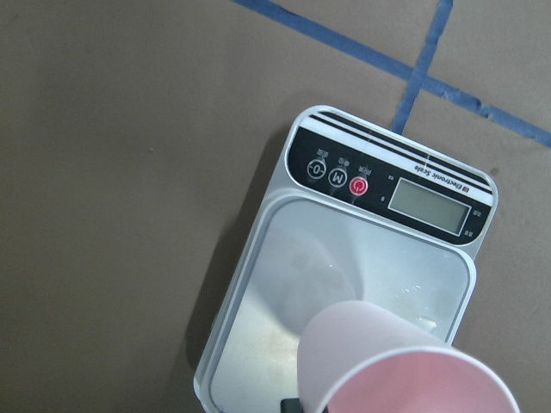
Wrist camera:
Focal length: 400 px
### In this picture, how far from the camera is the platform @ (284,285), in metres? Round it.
0.24

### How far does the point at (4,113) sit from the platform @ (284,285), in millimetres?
196

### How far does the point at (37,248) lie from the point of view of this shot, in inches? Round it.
10

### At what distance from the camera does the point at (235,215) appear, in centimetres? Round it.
26

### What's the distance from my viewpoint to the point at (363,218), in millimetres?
242

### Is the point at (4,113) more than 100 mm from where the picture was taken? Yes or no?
yes

